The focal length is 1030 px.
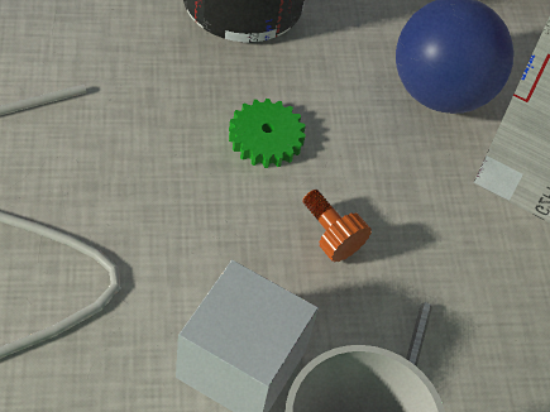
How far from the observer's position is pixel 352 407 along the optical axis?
485 millimetres

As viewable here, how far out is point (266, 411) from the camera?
529 millimetres

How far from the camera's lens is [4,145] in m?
0.615

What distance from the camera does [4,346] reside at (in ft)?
1.764

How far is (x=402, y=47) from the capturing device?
2.069ft

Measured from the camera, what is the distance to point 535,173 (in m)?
0.599

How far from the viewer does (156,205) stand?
0.603 m

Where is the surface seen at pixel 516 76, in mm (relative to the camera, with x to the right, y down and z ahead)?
(161, -87, 688)

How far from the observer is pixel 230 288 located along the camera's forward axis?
51.9 centimetres

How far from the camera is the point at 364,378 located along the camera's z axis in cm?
46.4
